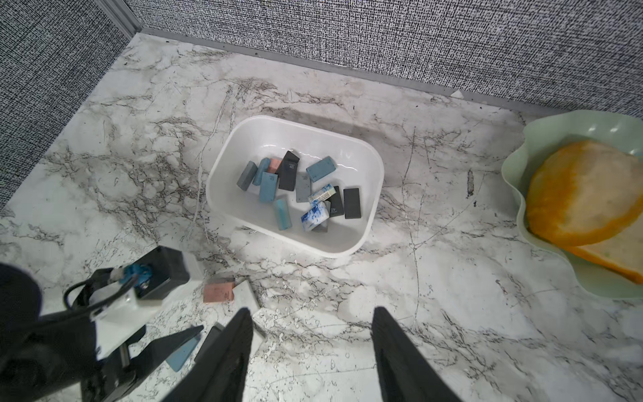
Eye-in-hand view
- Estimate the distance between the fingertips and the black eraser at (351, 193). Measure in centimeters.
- ~28.0 cm
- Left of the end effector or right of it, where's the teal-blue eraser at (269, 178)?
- left
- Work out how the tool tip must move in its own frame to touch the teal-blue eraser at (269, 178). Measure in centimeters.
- left 7.6 cm; down 5.5 cm; forward 28.2 cm
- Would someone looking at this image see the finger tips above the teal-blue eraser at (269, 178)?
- no
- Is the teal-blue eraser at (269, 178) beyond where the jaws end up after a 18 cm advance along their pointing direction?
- yes
